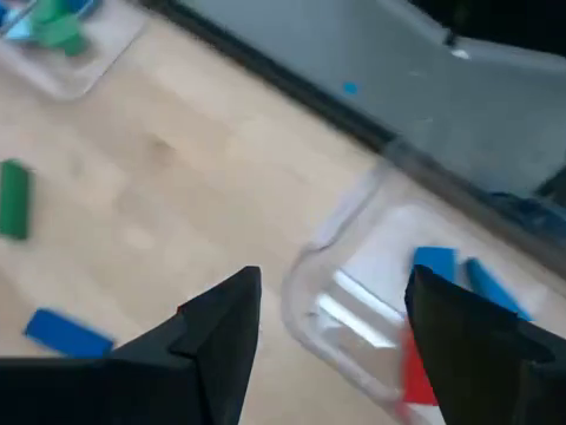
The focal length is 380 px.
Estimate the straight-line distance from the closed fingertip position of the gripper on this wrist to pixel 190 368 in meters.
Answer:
0.061

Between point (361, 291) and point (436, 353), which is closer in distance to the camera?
point (436, 353)

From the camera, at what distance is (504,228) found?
1.032ft

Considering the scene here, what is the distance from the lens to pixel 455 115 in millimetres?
359

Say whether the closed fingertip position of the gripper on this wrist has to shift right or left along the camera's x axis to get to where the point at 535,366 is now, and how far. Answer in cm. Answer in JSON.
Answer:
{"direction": "right", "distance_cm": 2.2}

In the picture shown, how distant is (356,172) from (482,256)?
5.19 inches

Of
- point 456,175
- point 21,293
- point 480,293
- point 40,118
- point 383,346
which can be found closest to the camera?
point 480,293

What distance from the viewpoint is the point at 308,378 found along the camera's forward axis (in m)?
0.302

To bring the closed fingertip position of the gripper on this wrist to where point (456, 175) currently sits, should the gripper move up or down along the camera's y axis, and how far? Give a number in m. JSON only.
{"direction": "up", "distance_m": 0.052}

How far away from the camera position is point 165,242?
1.158 ft

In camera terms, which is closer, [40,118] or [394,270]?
[394,270]

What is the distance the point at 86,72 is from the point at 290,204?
27.6 cm

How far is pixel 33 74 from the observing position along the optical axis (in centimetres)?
43.3

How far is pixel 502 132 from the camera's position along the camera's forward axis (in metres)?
0.348

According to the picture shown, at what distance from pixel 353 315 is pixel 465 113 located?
22.0 cm

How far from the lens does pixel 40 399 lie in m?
0.036

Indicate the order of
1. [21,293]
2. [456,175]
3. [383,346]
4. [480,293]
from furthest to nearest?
[21,293] > [456,175] > [383,346] > [480,293]

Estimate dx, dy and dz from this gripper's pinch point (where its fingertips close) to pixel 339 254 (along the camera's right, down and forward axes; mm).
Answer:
(33, 17, 223)

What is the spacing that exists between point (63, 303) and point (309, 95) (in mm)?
295

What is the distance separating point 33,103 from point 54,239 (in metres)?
0.163

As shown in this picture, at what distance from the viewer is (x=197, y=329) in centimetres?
6.8

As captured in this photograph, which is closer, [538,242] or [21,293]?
[538,242]

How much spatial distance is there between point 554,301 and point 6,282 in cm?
47.8

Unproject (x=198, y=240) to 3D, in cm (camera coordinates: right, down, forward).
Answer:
(-7.6, 2.5, 35.0)

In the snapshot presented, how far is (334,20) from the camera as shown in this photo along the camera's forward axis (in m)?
0.414

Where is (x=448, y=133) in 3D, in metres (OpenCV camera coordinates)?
(0.155, -0.073, 0.349)

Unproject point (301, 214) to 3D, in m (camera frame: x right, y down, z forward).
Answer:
(0.017, 0.002, 0.348)
